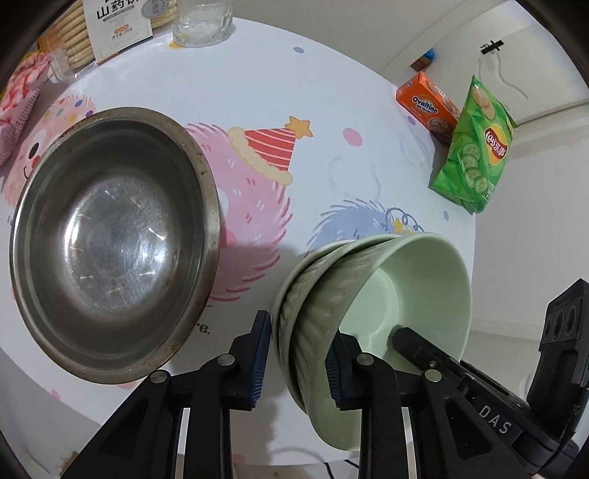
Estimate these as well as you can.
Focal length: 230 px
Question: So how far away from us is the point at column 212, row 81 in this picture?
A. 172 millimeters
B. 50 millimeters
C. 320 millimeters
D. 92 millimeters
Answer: A. 172 millimeters

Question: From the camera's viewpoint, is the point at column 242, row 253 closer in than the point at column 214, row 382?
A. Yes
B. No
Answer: B. No

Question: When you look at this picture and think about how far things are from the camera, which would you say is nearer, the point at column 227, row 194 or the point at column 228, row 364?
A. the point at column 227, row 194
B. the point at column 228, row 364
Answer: B. the point at column 228, row 364

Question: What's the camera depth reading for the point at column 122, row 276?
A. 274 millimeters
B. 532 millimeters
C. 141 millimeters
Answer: C. 141 millimeters

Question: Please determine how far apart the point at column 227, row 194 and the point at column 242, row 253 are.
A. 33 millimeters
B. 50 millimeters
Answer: B. 50 millimeters

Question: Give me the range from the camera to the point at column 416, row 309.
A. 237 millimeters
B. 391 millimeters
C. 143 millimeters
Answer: C. 143 millimeters

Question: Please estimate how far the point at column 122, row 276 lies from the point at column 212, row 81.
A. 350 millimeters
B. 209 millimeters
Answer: B. 209 millimeters

